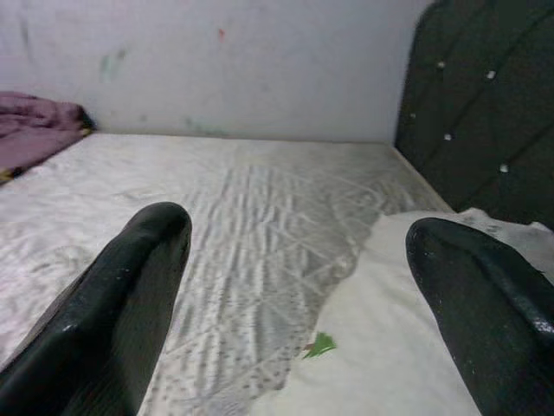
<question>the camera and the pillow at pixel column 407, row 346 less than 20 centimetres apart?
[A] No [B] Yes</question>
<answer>[A]</answer>
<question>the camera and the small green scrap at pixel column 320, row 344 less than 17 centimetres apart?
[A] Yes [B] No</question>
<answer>[B]</answer>
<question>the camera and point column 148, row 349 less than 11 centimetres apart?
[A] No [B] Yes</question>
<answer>[B]</answer>
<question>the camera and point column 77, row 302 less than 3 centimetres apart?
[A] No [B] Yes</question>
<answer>[A]</answer>
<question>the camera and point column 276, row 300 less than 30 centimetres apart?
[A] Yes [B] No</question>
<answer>[B]</answer>
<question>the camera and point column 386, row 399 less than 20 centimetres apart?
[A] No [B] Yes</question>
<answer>[A]</answer>
